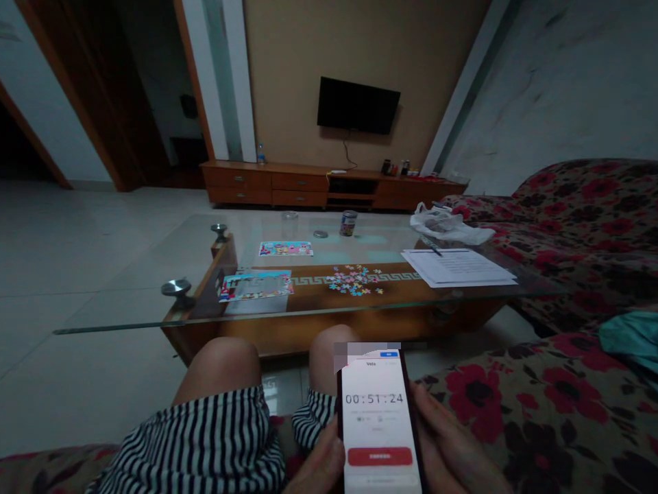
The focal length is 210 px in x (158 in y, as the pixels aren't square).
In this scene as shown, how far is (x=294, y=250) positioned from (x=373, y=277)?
0.263 m

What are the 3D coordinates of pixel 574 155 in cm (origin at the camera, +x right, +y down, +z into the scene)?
(170.2, -84.2, 135.1)

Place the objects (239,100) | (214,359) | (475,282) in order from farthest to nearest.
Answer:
(239,100)
(475,282)
(214,359)

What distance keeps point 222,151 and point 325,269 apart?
1890 millimetres

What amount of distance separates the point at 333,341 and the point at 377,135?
2.268 m

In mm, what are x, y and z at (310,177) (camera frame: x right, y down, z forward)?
(-148, -756, 1743)

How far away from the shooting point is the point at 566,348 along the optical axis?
46.6 cm

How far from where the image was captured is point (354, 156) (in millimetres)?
1967

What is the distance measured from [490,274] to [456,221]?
0.314 m

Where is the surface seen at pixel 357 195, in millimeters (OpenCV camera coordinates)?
(269, -637, 1975)

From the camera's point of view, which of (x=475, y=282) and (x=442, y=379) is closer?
(x=442, y=379)

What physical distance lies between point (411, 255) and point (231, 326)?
659 millimetres

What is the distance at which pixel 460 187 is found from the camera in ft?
6.858

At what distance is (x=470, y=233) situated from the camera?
2.632 ft

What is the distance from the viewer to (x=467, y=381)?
412 mm

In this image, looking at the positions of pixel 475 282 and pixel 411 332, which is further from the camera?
pixel 411 332

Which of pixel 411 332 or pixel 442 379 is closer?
pixel 442 379

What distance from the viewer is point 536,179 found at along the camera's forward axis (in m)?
1.284

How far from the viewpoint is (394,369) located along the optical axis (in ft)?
0.809

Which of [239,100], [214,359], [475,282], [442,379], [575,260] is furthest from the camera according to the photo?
[239,100]

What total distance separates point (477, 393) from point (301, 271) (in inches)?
19.15

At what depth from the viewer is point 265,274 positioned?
556mm

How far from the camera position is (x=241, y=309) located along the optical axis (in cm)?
80.2
